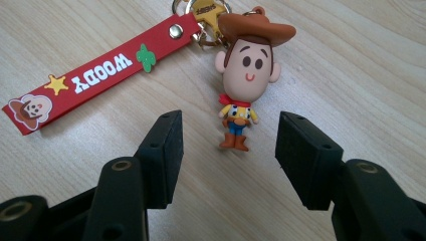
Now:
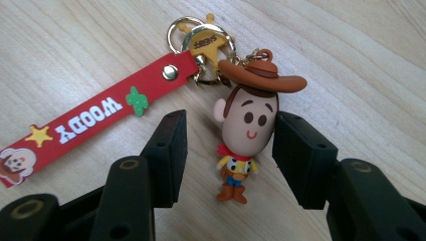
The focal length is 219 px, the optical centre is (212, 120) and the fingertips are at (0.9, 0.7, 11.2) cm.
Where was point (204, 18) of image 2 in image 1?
out of view
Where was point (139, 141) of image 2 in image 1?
[147, 99]
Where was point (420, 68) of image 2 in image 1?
[396, 33]
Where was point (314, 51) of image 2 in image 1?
[302, 20]
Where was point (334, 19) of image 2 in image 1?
out of view
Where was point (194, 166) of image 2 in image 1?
[197, 120]
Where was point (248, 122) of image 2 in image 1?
[246, 66]
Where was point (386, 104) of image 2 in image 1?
[370, 65]
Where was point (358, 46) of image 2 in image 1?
[339, 15]
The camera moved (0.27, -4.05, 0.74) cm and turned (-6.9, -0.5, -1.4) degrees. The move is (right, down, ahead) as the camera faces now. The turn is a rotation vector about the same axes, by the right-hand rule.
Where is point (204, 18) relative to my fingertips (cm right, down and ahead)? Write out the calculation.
Match in image 1: out of view, so can't triangulate
Estimated depth: about 12.0 cm
Right of the camera = (x - centre x) * depth / focal length = (204 - 212) * 12.0 / 219 = -0.4 cm
Down from the camera = (y - centre y) * depth / focal length = (18 - 120) * 12.0 / 219 = -5.6 cm
Offset = (right, down, depth) - fingertips = (-0.4, -5.6, 12.0) - (0.9, 0.7, 11.2) = (-1.3, -6.3, 0.8) cm
Would the fingertips close on that exact spot? no
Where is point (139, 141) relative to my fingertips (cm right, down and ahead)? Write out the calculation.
Match in image 1: (147, 99)
Lens distortion: small
Corrected for the turn = (147, 99) rotated by (6.9, 0.5, 1.4) degrees = (149, 70)
Parallax in y = 70 - 141 = -71 px
Pixels from centre = 70 - 120 = -50 px
Depth = (focal length * move down - pixels from centre * move ahead) / parallax = (219 * (-4.05) - (-50) * 0.74) / (-71) = (-886.95 - (-37)) / (-71) = -849.95 / (-71) = 12.0 cm
Right of the camera = (x - centre x) * depth / focal length = (139 - 212) * 12.0 / 219 = -4.0 cm
Down from the camera = (y - centre y) * depth / focal length = (141 - 120) * 12.0 / 219 = 1.2 cm
Offset = (right, down, depth) - fingertips = (-4.0, 1.2, 12.0) - (0.9, 0.7, 11.2) = (-4.9, 0.5, 0.8) cm
Would the fingertips close on that exact spot? maybe
